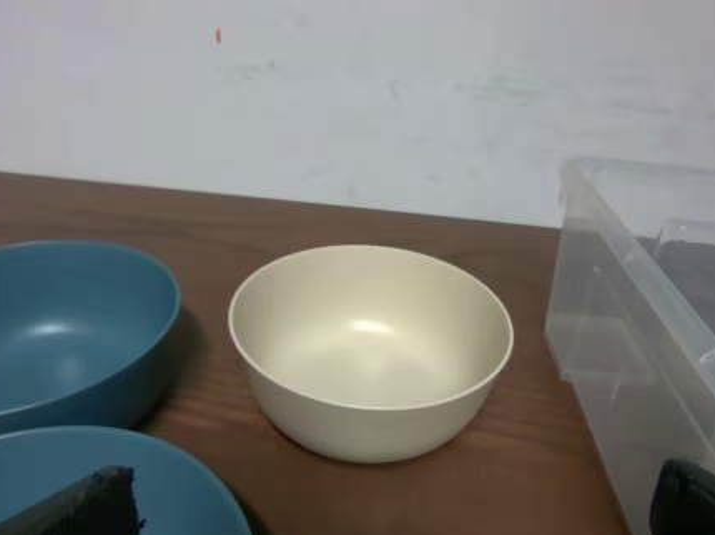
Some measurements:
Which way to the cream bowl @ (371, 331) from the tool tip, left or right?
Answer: Left.
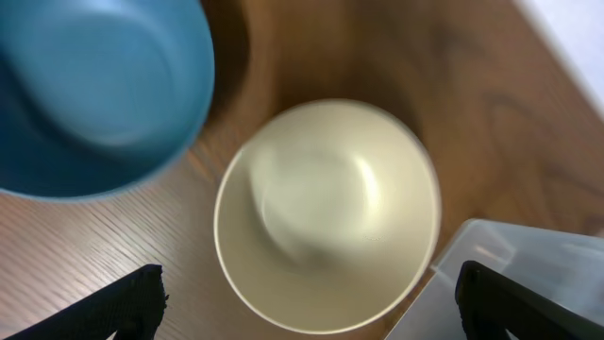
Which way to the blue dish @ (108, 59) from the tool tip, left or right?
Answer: Left.
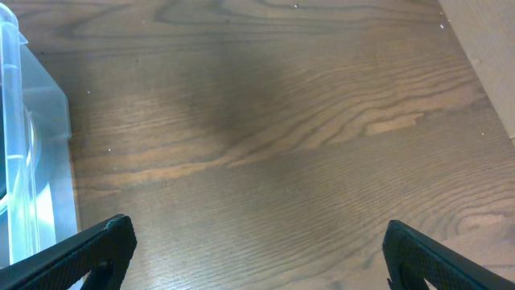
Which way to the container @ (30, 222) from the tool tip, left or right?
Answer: Left.
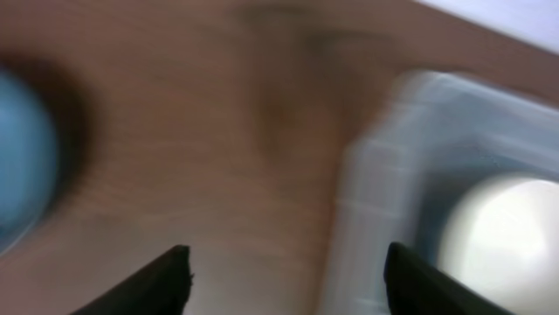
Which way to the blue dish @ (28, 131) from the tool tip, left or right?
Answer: Left.
